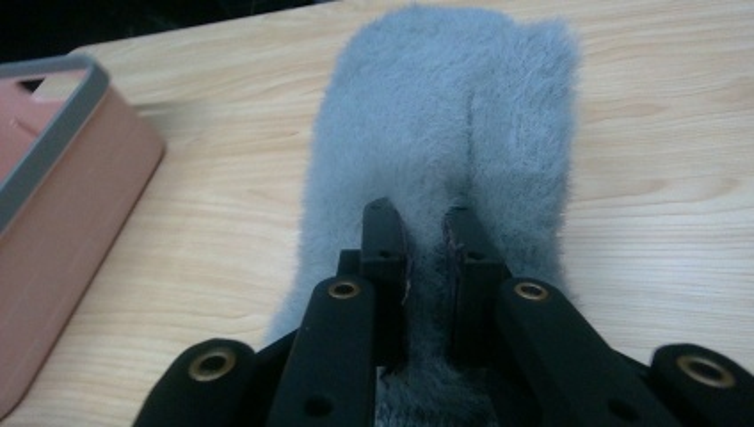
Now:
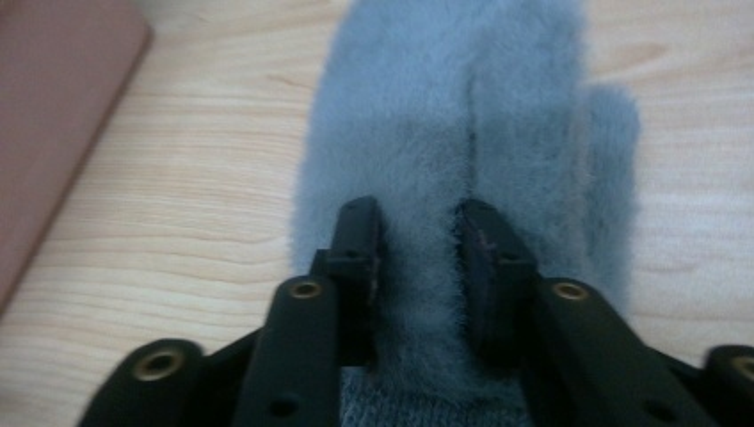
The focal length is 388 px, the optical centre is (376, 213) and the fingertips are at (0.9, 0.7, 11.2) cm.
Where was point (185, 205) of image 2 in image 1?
[184, 288]
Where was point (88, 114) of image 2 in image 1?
[114, 216]
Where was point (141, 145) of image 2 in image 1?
[152, 239]
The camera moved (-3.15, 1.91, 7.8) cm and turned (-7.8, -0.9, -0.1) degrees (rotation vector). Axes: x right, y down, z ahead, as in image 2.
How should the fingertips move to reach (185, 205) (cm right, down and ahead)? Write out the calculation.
Match in image 1: (184, 288)
Lens distortion: small
Corrected for the turn = (184, 288) rotated by (7.8, 0.9, 0.1) degrees = (195, 234)
Disparity in y = 234 - 205 = 29 px
Pixels from centre = 234 - 213 = 21 px
Depth = (focal length · move down - pixels from centre · move ahead) / disparity = (388 · 1.91 - 21 · 7.8) / 29 = (741.08 - 163.8) / 29 = 577.28 / 29 = 19.9 cm
Right of the camera = (x - centre x) · depth / focal length = (185 - 376) · 19.9 / 388 = -9.8 cm
Down from the camera = (y - centre y) · depth / focal length = (205 - 213) · 19.9 / 388 = -0.4 cm
From the fingertips = (right, down, depth) - fingertips = (-9.8, -0.4, 19.9) - (0.9, 0.7, 11.2) = (-10.7, -1.1, 8.7) cm
If I closed now, would that point be between the fingertips? no
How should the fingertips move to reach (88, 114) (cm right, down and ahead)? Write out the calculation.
Match in image 1: (114, 216)
Lens distortion: small
Corrected for the turn = (114, 216) rotated by (7.8, 0.9, 0.1) degrees = (121, 163)
Disparity in y = 163 - 114 = 49 px
Pixels from centre = 163 - 213 = -50 px
Depth = (focal length · move down - pixels from centre · move ahead) / disparity = (388 · 1.91 - (-50) · 7.8) / 49 = (741.08 - (-390)) / 49 = 1131.08 / 49 = 23.1 cm
Right of the camera ≈ -17.4 cm
Down from the camera ≈ -5.9 cm
From the fingertips = (right, down, depth) - fingertips = (-17.4, -5.9, 23.1) - (0.9, 0.7, 11.2) = (-18.3, -6.6, 11.9) cm
If I closed now, would that point be between the fingertips? no
